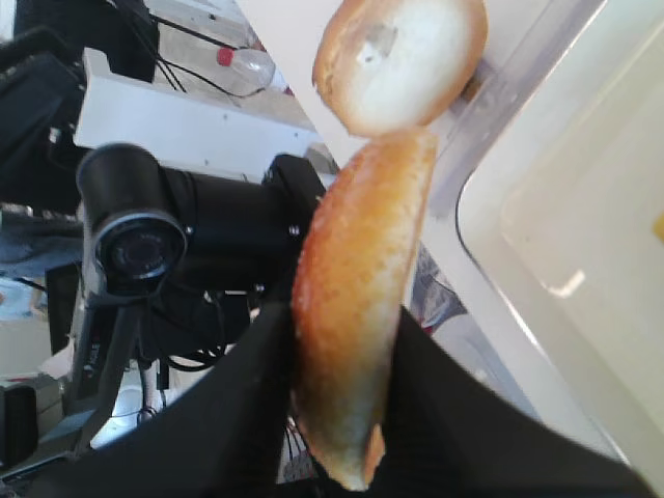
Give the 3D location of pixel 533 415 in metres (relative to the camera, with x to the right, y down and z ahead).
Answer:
(0.105, 0.097, 0.270)

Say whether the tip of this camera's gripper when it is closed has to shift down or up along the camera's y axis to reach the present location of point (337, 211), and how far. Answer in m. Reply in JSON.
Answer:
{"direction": "up", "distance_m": 0.030}

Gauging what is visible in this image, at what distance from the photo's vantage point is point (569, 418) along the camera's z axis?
247 millimetres

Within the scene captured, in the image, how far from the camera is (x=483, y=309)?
29.0 cm

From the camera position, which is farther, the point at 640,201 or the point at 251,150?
the point at 251,150

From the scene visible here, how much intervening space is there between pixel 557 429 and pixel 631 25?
0.19 m

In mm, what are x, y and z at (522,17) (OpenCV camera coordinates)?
(101, -117, 276)

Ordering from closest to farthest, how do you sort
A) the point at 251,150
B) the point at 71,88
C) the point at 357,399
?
the point at 357,399 → the point at 71,88 → the point at 251,150

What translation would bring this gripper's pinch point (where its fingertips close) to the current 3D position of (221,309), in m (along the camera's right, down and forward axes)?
(-0.109, 0.049, 0.365)

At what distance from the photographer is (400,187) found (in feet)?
0.35

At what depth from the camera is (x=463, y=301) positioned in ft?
0.99

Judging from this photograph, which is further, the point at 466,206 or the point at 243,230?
the point at 243,230

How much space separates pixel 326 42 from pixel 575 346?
189 millimetres

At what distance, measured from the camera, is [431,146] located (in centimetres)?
11.8

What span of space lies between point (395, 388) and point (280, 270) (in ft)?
1.18

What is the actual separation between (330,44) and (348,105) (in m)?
0.04

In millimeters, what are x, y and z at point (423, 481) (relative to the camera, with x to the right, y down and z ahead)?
(12, 35, 71)

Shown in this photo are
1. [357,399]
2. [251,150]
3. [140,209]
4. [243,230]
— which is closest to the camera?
[357,399]

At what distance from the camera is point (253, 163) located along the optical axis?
1.03 m

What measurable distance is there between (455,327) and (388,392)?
238 millimetres

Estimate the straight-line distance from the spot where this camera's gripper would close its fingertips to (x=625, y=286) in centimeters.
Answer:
17.2

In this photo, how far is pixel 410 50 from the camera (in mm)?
265

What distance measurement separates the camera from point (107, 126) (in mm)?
841

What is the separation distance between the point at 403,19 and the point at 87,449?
0.50m

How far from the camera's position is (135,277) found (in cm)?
36.5

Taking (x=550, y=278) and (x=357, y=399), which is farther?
(x=550, y=278)

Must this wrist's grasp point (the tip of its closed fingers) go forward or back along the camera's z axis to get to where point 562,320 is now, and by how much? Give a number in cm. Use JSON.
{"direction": "forward", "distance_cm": 12.8}
